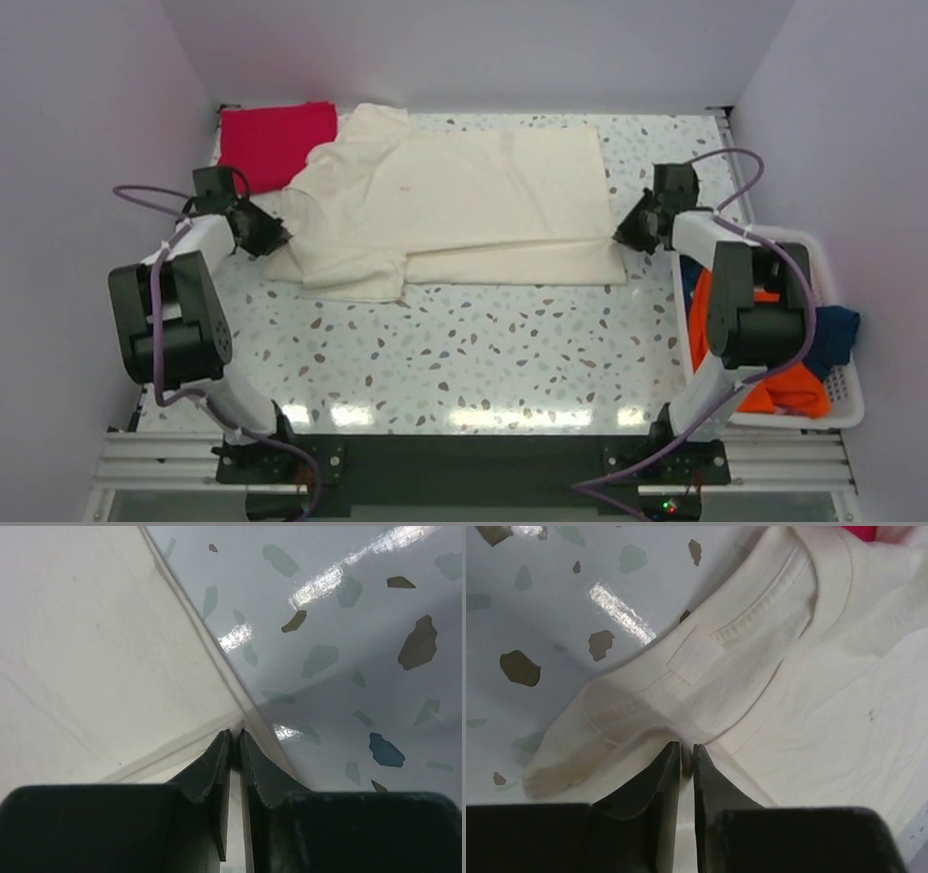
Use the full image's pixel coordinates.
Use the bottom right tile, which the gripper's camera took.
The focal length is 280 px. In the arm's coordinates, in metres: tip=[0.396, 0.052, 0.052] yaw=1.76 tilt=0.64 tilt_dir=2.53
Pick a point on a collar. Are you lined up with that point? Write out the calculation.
Collar: pixel (769, 605)
Going straight down, the gripper lands at: (659, 719)
Gap right in the picture ~ 0.074 m
Gap up in the picture ~ 0.067 m
Picture right, in the arm's axes = (cos(yaw), sin(yaw)) = (cos(1.76), sin(1.76)) = (-0.188, 0.982)
Picture up, in the arm's axes = (-sin(yaw), cos(yaw)) = (-0.982, -0.188)
Move = gap right * picture right + gap up * picture up = 0.074 * (-0.188, 0.982) + 0.067 * (-0.982, -0.188) = (-0.080, 0.060) m
Target = tip + move = (0.396, 0.052) + (-0.080, 0.060) = (0.316, 0.112) m
Distance to move = sqrt((-0.080)**2 + 0.060**2) = 0.100 m
Lined up (within 0.02 m)? 0.100 >= 0.02, so no
